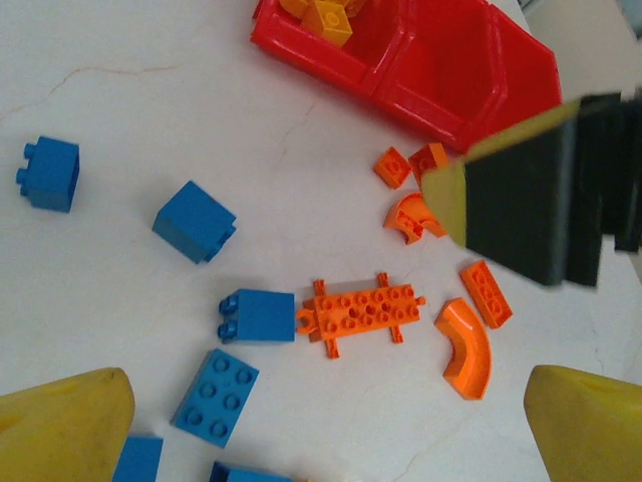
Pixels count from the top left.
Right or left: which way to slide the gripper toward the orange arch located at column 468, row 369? right
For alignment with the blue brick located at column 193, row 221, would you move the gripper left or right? left
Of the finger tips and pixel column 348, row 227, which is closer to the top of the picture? pixel column 348, row 227
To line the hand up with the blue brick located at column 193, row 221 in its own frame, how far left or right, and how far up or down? 8.2 centimeters left, 2.3 centimeters down
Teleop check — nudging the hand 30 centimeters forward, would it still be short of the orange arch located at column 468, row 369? no
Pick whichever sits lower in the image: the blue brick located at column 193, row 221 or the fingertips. the fingertips
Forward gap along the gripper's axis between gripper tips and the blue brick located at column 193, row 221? 15.5 centimeters
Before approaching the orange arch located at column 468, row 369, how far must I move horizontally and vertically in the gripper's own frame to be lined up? 12.6 centimeters right, 17.7 centimeters down
